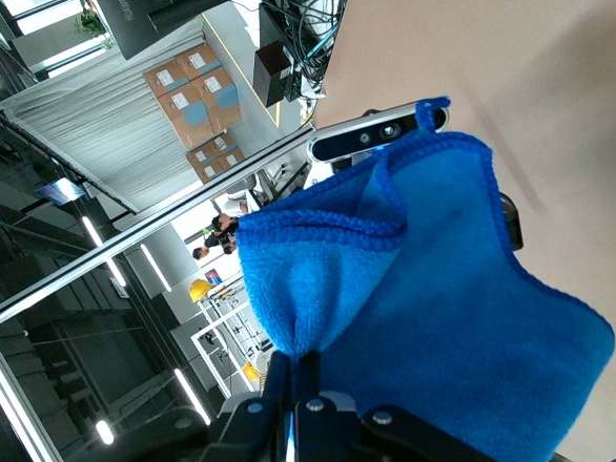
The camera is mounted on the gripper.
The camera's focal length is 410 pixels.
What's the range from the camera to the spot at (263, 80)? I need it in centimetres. I'd estimate 123.2 centimetres.
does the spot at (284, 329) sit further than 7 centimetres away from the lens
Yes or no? yes
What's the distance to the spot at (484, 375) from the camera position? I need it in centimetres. I'd estimate 16.4 centimetres.
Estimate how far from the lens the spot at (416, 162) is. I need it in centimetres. The camera is 18.5 centimetres from the spot at (416, 162).
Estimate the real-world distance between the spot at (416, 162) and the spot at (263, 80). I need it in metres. Around 1.146 metres.
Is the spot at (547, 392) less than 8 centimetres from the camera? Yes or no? no
